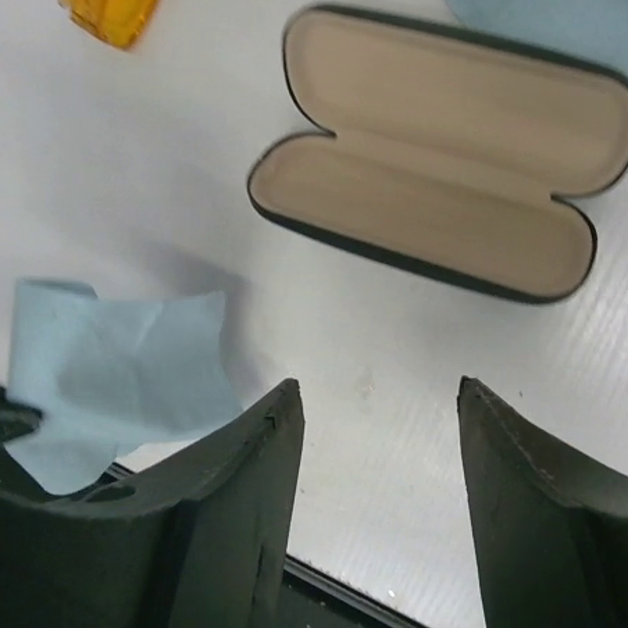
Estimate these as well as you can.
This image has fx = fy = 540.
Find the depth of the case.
Looks like 26.6 cm.

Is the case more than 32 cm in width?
No.

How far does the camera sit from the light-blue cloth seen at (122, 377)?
It's 22.1 cm away.

